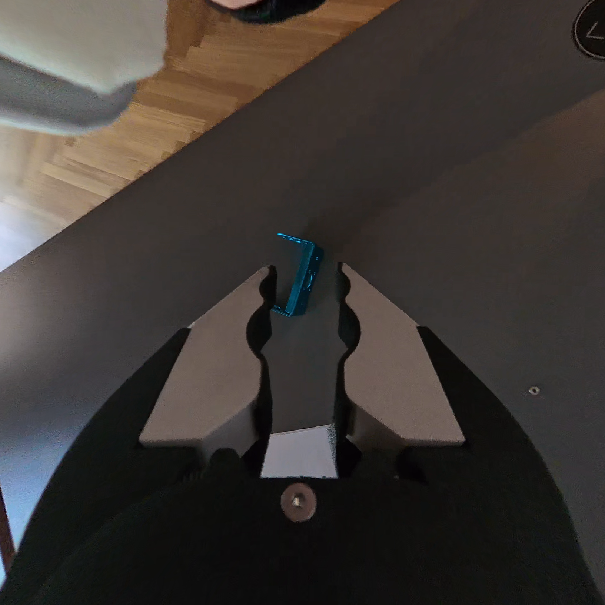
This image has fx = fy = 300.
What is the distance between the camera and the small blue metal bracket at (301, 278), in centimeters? Approximately 16.2 cm.
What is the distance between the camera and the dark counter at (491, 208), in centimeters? Approximately 15.2 cm.
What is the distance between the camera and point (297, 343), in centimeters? Approximately 18.6 cm.
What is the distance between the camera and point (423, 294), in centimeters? Approximately 16.3 cm.
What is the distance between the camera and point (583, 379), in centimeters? Approximately 14.0 cm.
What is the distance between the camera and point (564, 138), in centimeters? Approximately 14.2 cm.
